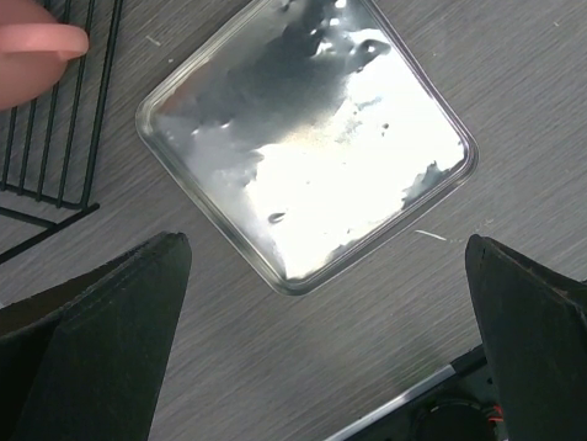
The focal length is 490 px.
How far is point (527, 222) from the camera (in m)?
0.356
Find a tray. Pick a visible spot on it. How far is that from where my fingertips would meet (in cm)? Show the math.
Where the fingertips would meet: pixel (326, 241), depth ~ 14.9 cm
Tray: pixel (304, 129), depth ~ 34.5 cm
Forward = object depth - fingertip depth = 34.5 - 14.9 = 19.6 cm
Right of the fingertips ~ -2.0 cm
Down from the fingertips ~ -5.5 cm
Straight-line distance = sqrt(forward**2 + right**2 + down**2) = sqrt(19.6**2 + (-2.0)**2 + (-5.5)**2) = 20.5 cm
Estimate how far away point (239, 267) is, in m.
0.374
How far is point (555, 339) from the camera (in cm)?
9.1
